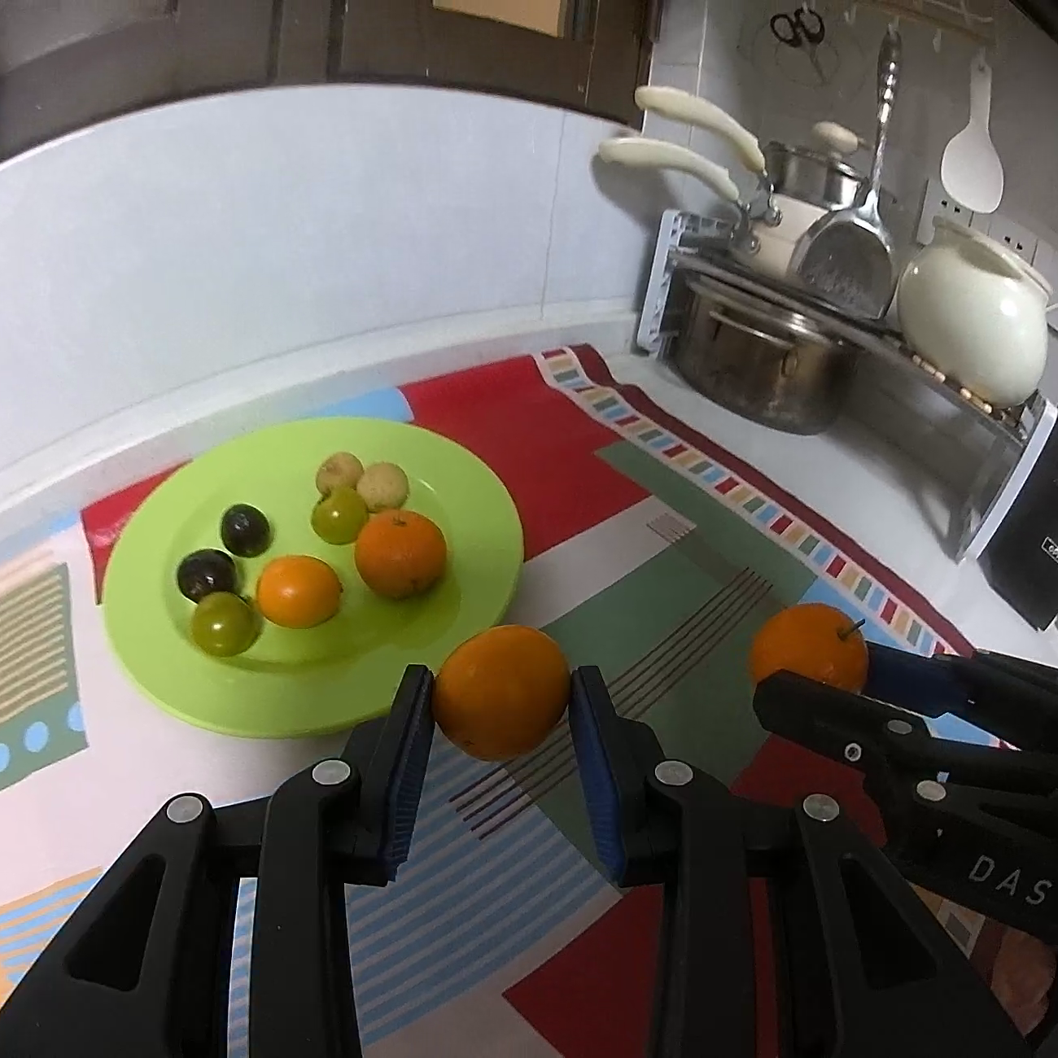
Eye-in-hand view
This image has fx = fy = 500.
- How wide do my fingers need to spread to hold the partly hidden orange located at [504, 684]?
[a] 9 centimetres
[b] 5 centimetres
[c] 3 centimetres
[d] 16 centimetres
- c
- For my depth test, please say which of the partly hidden orange located at [504, 684] and the green plate is the farther object.
[a] the green plate
[b] the partly hidden orange
- a
- Work out how far the steel pot located at [758, 358] is from the green plate located at [328, 677].
[a] 41 centimetres
[b] 20 centimetres
[c] 14 centimetres
[d] 29 centimetres
- a
- The dark fruit located at [247, 534] — depth?
[a] 38 centimetres
[b] 23 centimetres
- b
- Quick one: depth of the steel pot located at [758, 358]?
[a] 22 centimetres
[b] 13 centimetres
[c] 8 centimetres
[d] 38 centimetres
- d
